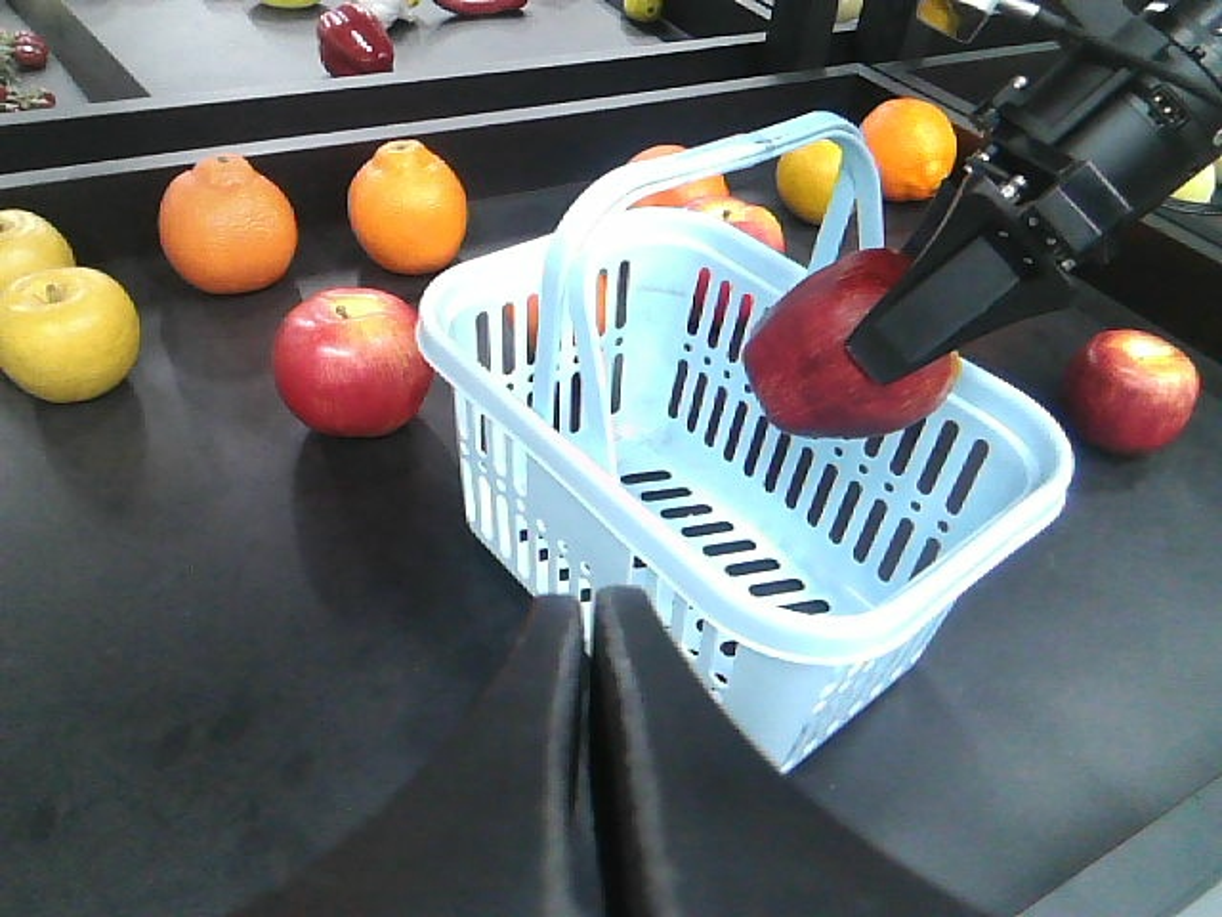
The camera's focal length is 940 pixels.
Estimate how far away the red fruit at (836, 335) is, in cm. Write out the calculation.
True span ≈ 7.0 cm
Edge pixels: (807, 277), (885, 433)
Span in the image = √((885 − 807)² + (433 − 277)²) = 174 px
Distance = focal length × true span ÷ span in the image = 940 × 7.0 ÷ 174 = 37.8 cm
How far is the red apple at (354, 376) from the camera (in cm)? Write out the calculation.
True span ≈ 9.2 cm
Edge pixels: (354, 287), (354, 436)
Span in the image = 436 − 287 = 149 px
Distance = focal length × true span ÷ span in the image = 940 × 9.2 ÷ 149 = 58.0 cm
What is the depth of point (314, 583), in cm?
50.2
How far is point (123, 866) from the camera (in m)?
0.382
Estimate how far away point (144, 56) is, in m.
1.035
